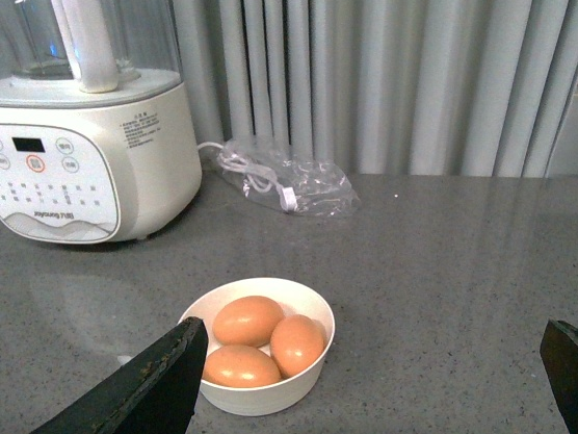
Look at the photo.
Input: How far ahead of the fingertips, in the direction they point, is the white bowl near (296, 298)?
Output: 0.206 meters
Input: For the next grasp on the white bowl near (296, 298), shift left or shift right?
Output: left
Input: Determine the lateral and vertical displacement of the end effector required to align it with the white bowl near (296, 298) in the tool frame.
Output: left 0.040 meters, down 0.153 meters
